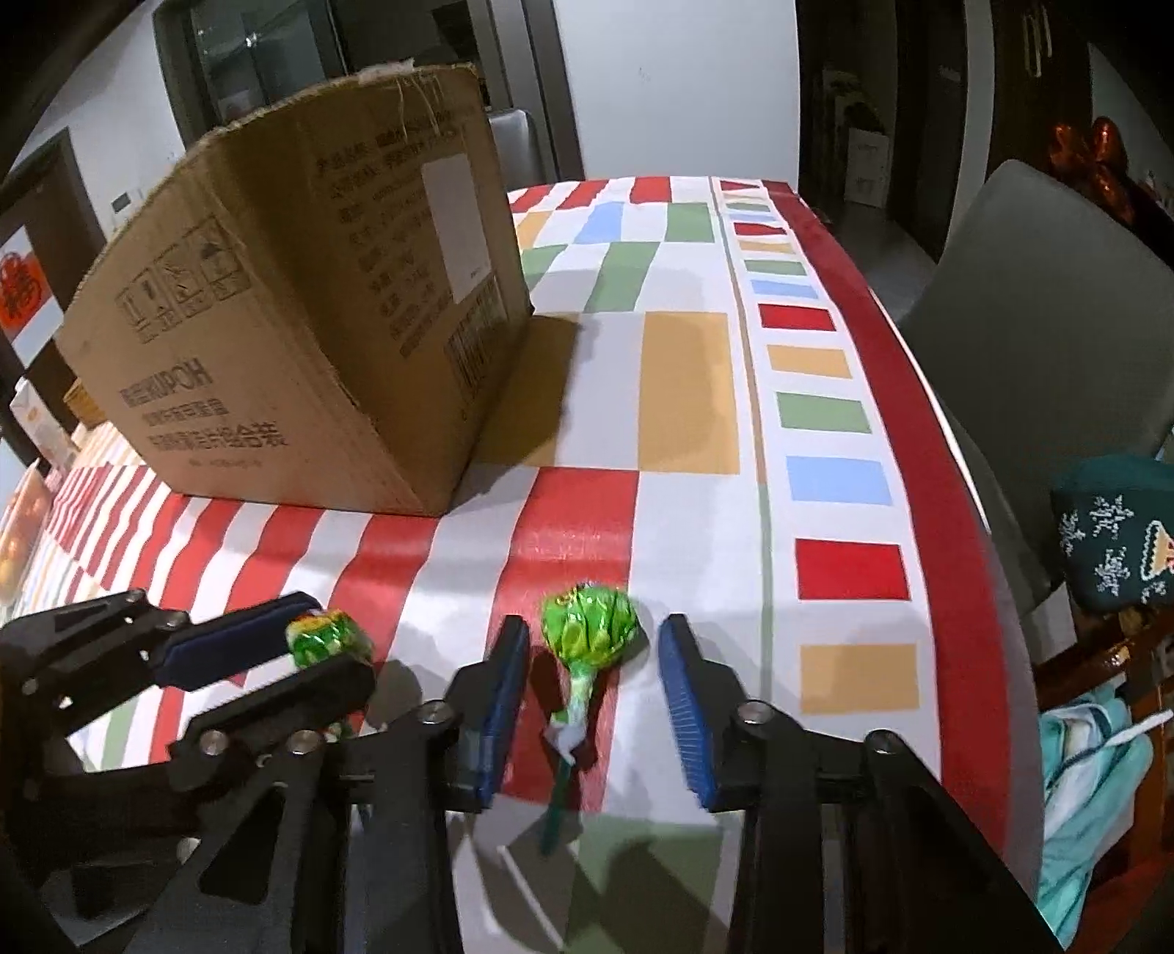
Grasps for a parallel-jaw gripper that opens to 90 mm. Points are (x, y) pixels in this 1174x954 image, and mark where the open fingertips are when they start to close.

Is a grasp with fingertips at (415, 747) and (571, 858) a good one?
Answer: No

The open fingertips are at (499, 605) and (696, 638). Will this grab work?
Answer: Yes

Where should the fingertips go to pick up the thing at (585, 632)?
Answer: [[536, 784], [629, 583]]

